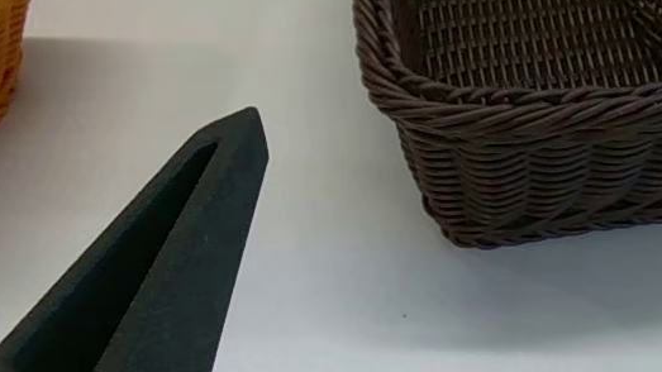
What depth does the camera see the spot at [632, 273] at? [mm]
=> 350mm
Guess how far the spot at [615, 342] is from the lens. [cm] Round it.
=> 33cm
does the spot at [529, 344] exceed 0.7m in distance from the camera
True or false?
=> False
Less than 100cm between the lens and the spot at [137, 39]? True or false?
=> True
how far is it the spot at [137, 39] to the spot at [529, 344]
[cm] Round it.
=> 32cm
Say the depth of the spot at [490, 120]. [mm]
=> 287mm
